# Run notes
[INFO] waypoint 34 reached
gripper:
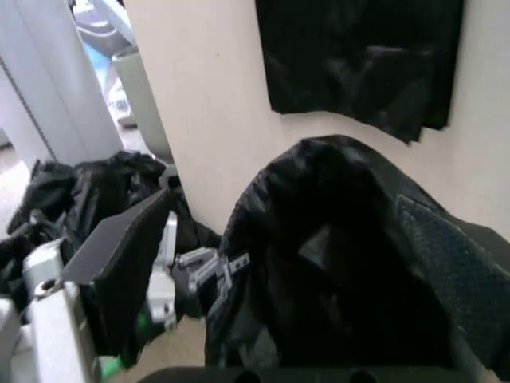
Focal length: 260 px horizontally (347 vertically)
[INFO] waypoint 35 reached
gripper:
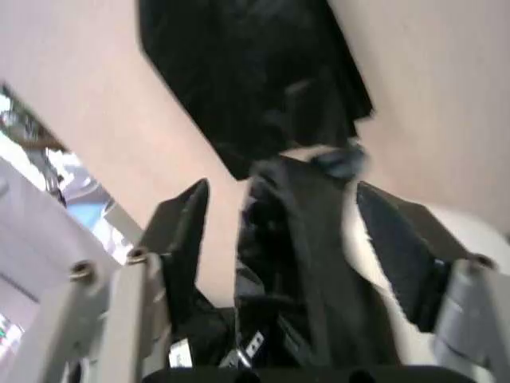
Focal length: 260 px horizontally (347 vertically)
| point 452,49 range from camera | 35.9 cm |
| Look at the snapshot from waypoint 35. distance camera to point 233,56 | 39.8 cm |
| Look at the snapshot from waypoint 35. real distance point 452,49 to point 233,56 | 31.2 cm |
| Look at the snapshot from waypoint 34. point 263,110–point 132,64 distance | 72.9 cm |
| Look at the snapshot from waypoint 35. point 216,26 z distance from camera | 37.6 cm |
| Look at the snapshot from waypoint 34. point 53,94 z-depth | 107.8 cm |
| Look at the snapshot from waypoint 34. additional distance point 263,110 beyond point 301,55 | 13.2 cm |
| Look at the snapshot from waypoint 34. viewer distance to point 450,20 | 28.1 cm |
